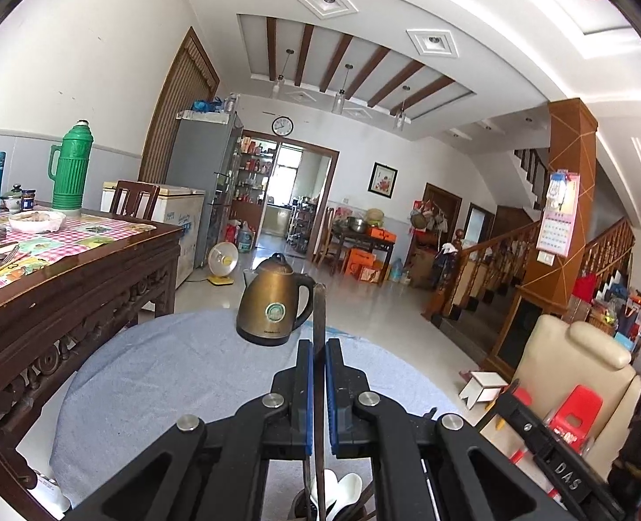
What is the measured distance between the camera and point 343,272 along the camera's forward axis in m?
4.534

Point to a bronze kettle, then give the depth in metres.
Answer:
[272, 310], 0.659 metres

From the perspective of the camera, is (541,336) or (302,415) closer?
(302,415)

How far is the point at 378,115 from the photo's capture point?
3.930 m

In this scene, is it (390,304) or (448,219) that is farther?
(448,219)

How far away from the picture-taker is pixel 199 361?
1.706 ft

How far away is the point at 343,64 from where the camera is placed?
267.7cm

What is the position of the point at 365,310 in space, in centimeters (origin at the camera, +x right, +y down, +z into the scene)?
(51.1, 56.0, 297.3)

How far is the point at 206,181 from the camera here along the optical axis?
2639mm

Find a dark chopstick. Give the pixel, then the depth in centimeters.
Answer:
[320,310], 12.8 centimeters

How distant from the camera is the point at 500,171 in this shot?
434.1cm

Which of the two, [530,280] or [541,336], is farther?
[530,280]

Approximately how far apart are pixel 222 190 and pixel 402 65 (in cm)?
259.8

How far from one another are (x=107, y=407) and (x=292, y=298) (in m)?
0.512

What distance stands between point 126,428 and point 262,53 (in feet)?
12.283

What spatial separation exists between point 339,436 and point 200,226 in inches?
115.42

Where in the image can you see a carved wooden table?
(73, 291)

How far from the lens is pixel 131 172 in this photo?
1.842 m

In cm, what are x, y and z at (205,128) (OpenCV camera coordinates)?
(-122.8, -145.5, 251.1)

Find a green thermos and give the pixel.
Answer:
[69, 171]

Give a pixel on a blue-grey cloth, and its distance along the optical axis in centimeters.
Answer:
[147, 381], 40.1 centimeters

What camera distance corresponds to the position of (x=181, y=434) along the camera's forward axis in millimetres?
56
